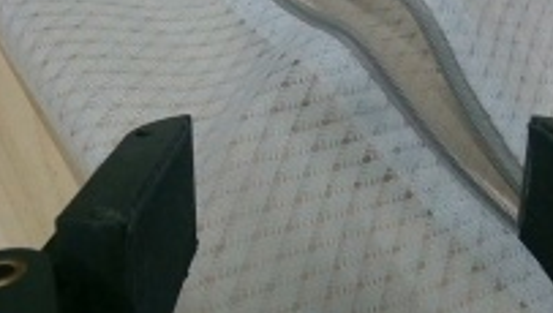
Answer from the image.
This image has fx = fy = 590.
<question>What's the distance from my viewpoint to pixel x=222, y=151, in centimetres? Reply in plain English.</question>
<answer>I'd estimate 15.2cm.</answer>
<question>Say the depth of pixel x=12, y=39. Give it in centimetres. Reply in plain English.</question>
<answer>Roughly 17.4cm from the viewpoint.</answer>
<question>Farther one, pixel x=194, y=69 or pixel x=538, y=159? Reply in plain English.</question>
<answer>I'd go with pixel x=194, y=69.</answer>
